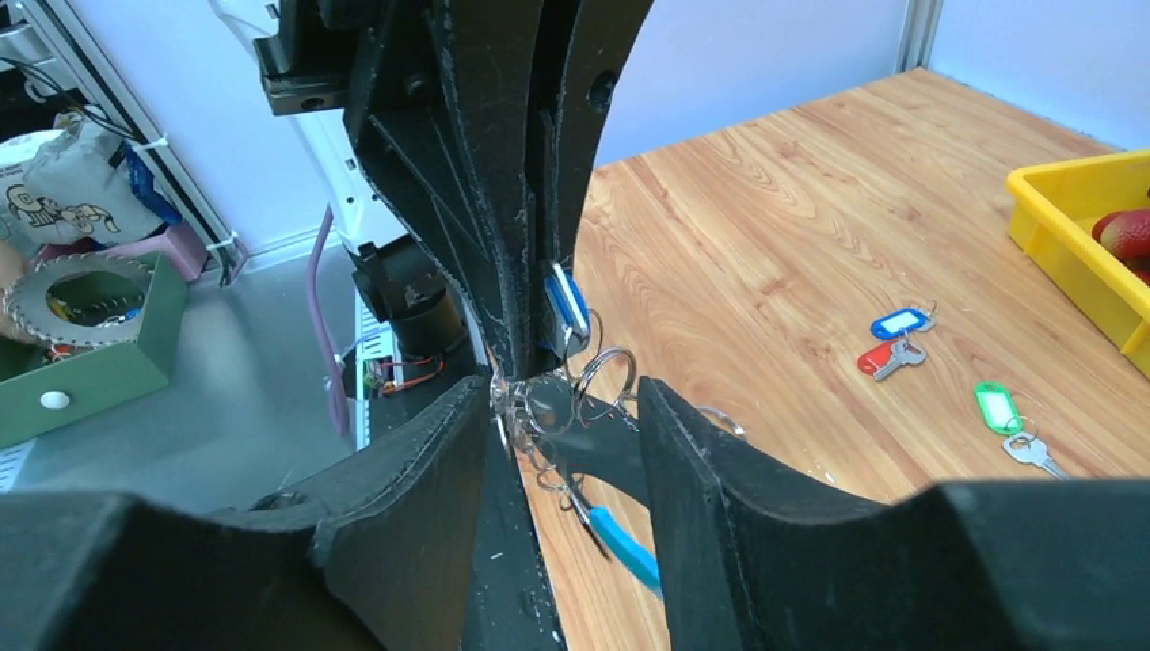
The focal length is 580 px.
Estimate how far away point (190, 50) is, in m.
0.625
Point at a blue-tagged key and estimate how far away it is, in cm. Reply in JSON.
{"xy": [907, 319], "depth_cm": 49.9}
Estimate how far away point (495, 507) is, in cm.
44.3
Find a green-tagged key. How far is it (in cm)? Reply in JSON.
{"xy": [996, 403], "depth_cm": 42.7}
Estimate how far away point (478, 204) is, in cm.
12.8
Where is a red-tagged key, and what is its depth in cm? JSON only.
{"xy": [876, 358], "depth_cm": 47.7}
